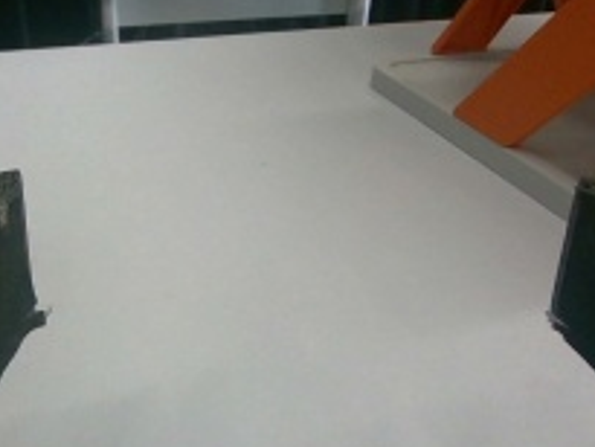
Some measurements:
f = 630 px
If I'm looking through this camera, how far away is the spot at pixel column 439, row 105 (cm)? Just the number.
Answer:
31
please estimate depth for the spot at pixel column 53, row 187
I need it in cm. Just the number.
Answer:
25
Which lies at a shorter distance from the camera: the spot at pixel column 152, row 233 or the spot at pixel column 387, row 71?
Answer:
spot at pixel column 152, row 233
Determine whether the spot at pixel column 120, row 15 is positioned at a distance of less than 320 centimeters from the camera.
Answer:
Yes
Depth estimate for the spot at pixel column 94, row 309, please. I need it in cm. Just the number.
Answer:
19
